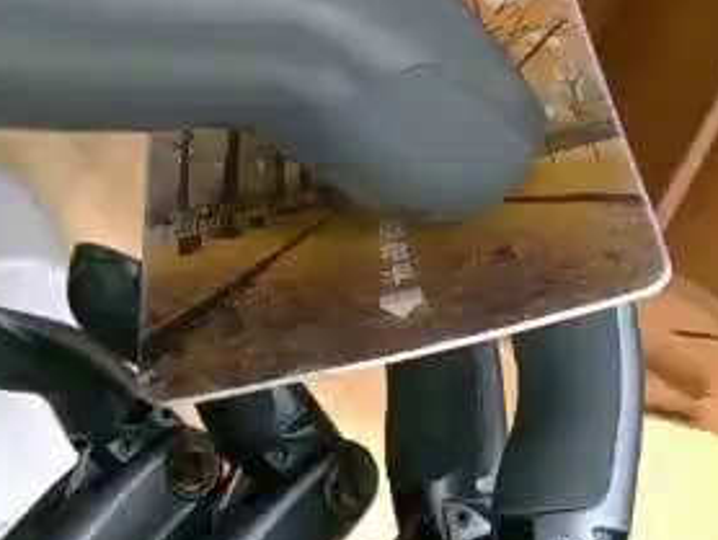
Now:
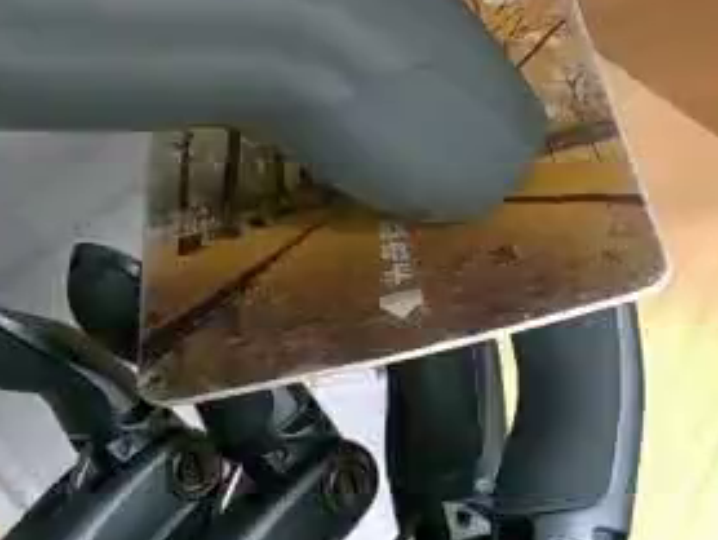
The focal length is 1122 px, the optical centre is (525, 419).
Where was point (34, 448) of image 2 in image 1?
out of view
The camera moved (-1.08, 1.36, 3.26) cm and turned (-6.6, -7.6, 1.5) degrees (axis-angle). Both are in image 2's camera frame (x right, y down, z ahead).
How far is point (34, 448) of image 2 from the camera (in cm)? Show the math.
Same point in image 1: out of view, so can't triangulate
Estimated depth ≈ 21.1 cm
